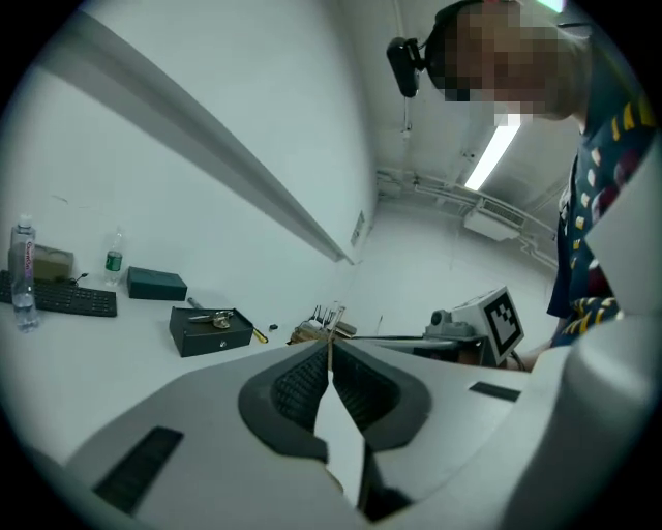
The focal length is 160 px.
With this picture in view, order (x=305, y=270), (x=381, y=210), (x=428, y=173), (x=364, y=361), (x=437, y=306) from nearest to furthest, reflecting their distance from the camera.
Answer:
1. (x=364, y=361)
2. (x=305, y=270)
3. (x=428, y=173)
4. (x=437, y=306)
5. (x=381, y=210)

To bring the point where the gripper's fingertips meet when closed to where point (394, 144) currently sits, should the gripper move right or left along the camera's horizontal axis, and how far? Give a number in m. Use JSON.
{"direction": "right", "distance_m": 0.900}

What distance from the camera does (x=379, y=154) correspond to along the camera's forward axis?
2070mm

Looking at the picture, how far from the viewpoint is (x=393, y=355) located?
7.7 cm

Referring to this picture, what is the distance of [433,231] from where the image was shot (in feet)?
8.788

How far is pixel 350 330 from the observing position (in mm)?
2227

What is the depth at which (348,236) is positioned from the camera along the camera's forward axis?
83.92 inches

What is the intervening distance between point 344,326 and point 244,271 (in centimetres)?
180.4

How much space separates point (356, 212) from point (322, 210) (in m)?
0.969

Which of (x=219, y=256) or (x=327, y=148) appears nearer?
(x=219, y=256)

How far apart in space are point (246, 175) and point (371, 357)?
0.985m

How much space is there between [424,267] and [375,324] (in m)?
1.378

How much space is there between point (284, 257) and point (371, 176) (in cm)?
199.7

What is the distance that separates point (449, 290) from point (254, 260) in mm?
3040

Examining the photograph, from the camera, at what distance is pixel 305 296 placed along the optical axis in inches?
74.39

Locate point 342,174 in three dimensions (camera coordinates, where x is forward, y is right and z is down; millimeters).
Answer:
(1426, 133, -888)

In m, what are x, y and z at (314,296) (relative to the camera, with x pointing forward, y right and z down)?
(2.138, -0.204, 0.466)

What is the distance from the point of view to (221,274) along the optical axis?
31.93 inches

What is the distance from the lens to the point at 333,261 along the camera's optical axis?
2349mm

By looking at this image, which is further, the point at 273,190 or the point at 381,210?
the point at 381,210

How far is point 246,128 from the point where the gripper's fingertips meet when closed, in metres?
0.828

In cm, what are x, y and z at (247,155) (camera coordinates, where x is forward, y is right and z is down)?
(60.4, -38.9, -51.2)

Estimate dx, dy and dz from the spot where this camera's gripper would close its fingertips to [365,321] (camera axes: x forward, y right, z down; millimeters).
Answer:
(2617, 657, 1019)

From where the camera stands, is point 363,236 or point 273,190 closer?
point 273,190

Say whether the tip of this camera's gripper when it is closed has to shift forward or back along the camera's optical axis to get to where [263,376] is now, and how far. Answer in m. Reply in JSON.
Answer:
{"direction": "back", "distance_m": 0.051}

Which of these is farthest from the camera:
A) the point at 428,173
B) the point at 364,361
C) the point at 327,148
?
the point at 428,173

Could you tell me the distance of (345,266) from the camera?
2.736 metres
